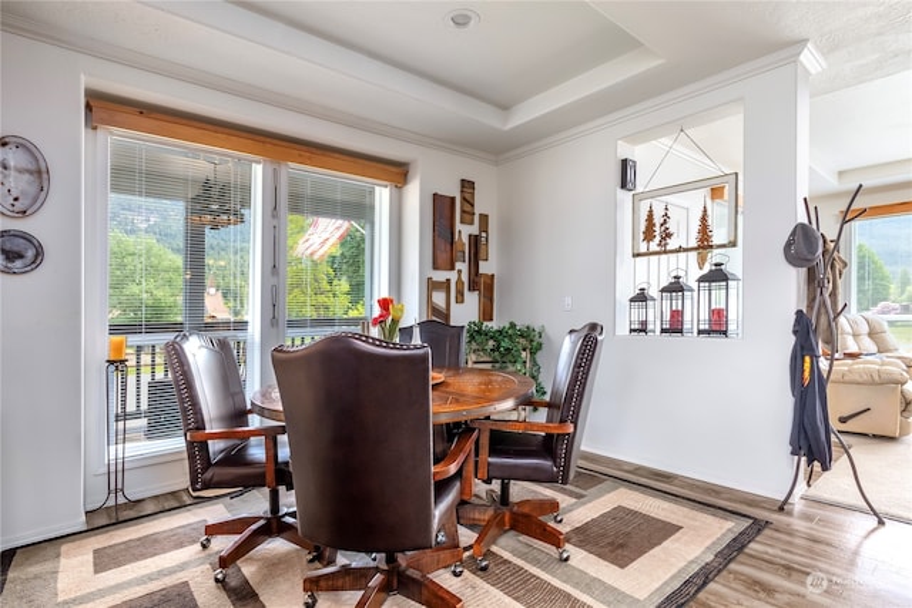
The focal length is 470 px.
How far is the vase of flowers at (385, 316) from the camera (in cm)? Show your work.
Endpoints: (392, 297), (382, 339)
True size ≈ 20.7 cm
Apparent size = √((392 - 382)² + (339 - 297)²) = 43 px
Depth = focal length · true size / apparent size = 470 · 20.7 / 43 = 226.3 cm
